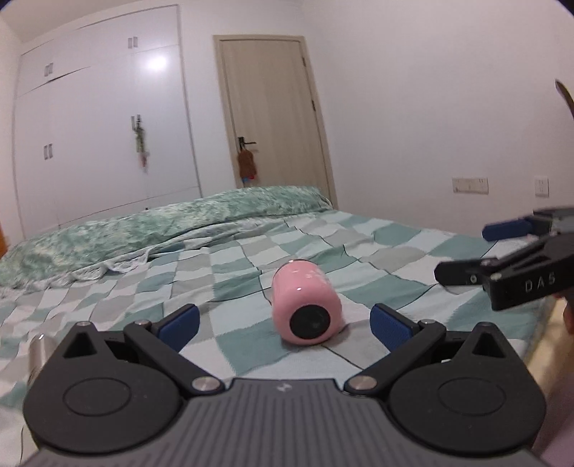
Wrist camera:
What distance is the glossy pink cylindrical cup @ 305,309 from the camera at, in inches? 11.2 inches
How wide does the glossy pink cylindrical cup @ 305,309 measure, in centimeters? 7.8 centimeters
